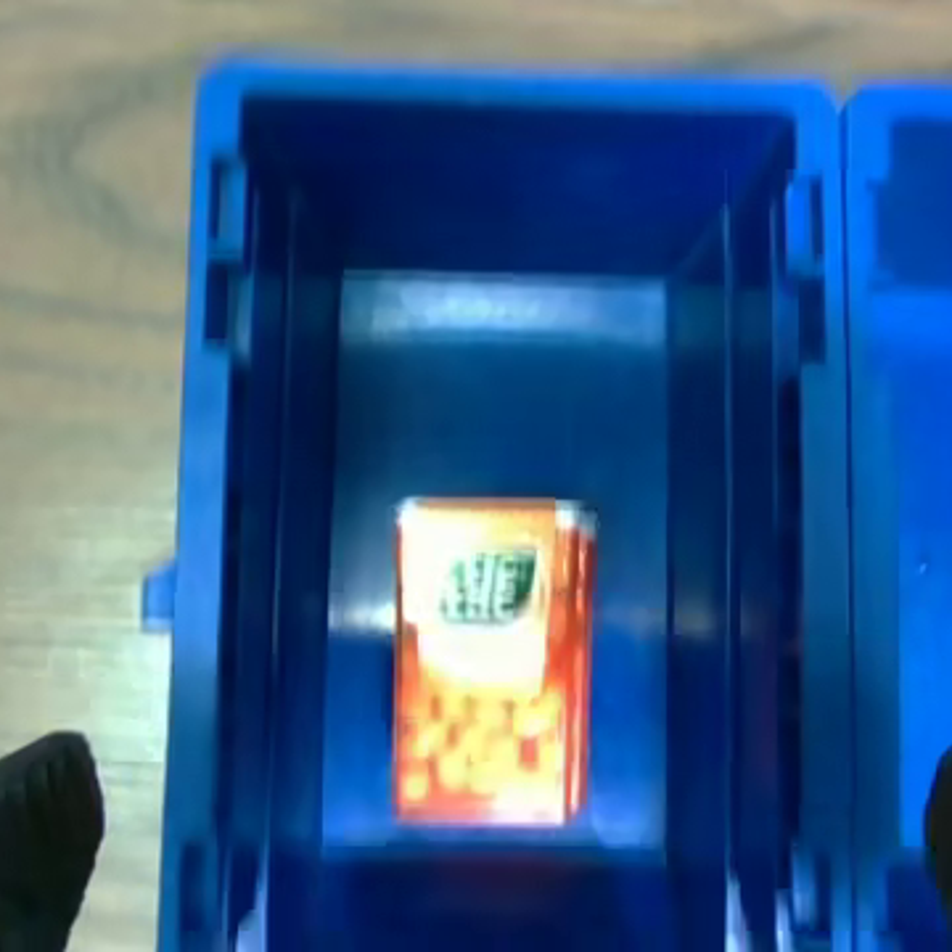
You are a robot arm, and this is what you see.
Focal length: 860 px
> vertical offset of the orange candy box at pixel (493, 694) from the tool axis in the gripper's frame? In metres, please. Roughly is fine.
Down: 0.03 m.
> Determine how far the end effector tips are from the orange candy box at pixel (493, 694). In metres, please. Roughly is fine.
0.06 m.
